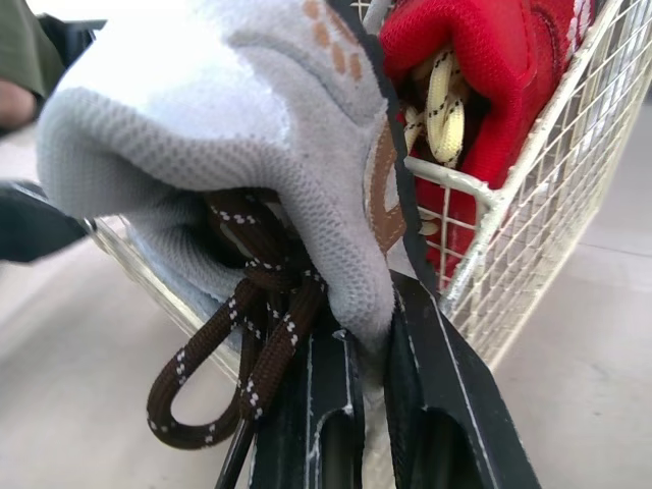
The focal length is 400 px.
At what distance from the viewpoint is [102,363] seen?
27.1 centimetres

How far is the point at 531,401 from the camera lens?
8.04 inches

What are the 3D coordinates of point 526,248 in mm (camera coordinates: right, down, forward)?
(87, 1, 172)

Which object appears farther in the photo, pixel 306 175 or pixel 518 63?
pixel 518 63

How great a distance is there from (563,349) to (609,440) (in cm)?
4.8

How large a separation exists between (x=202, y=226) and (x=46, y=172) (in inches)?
1.09

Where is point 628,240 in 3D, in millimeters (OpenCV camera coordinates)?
(205, -4, 266)

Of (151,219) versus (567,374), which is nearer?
(151,219)

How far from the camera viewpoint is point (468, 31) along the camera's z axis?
0.300 feet

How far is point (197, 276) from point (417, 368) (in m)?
0.048

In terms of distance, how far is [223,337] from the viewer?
2.87 inches

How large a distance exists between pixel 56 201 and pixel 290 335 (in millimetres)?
43

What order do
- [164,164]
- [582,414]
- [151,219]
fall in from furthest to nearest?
[582,414], [151,219], [164,164]

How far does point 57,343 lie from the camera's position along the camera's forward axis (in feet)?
0.952

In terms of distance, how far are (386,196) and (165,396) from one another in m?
0.057

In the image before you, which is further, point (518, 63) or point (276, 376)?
point (518, 63)

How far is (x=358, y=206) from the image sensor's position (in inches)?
2.59

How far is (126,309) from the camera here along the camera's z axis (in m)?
0.303

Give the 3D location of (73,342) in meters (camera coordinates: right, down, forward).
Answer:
(-0.186, 0.071, 0.288)

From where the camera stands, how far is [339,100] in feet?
0.220

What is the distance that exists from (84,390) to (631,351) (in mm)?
332

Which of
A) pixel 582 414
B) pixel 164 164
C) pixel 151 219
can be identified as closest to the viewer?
pixel 164 164

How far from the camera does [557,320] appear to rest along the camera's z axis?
233 millimetres
